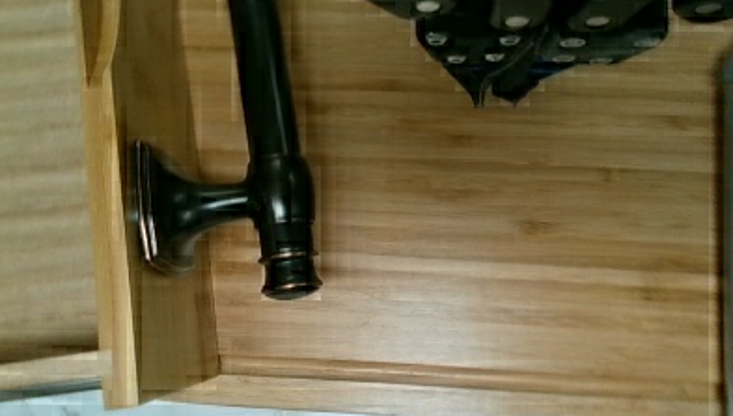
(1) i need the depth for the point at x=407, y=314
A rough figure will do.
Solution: Close to 0.29 metres.
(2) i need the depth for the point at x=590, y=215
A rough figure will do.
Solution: Close to 0.29 metres.
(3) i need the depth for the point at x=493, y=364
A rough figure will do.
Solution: Close to 0.28 metres.
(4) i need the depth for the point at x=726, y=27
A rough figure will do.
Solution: Close to 0.30 metres.
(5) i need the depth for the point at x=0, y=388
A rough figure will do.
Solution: Close to 0.20 metres.
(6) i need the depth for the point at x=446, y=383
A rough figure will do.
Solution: Close to 0.28 metres.
